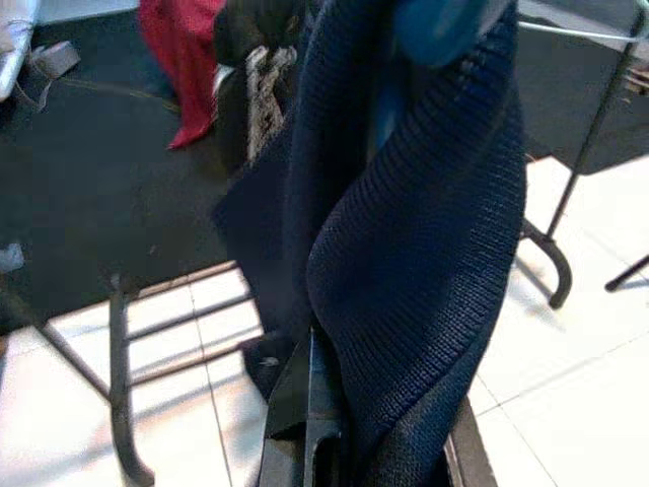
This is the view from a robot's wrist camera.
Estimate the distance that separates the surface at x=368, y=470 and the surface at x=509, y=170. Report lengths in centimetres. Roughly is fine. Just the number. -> 5
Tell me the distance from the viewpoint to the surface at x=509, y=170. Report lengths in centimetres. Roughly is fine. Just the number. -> 6
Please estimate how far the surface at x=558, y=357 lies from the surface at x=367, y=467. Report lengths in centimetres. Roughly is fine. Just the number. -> 97
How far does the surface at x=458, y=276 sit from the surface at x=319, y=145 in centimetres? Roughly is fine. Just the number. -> 3
